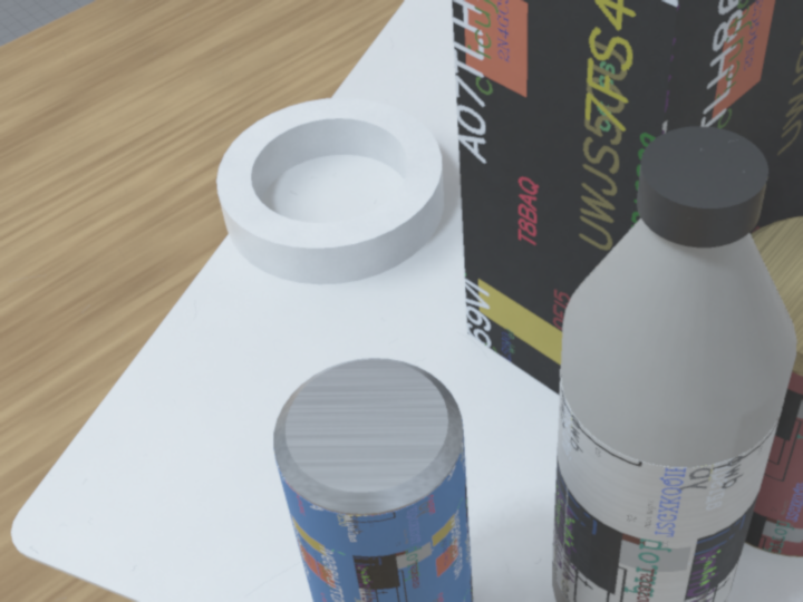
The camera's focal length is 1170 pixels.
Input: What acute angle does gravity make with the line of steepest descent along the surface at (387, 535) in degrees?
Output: 0
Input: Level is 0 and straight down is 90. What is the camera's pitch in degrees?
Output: 47
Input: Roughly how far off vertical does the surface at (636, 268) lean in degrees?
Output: 25
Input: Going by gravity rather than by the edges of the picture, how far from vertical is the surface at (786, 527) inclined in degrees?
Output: 0
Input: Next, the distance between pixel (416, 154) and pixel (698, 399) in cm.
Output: 28.8
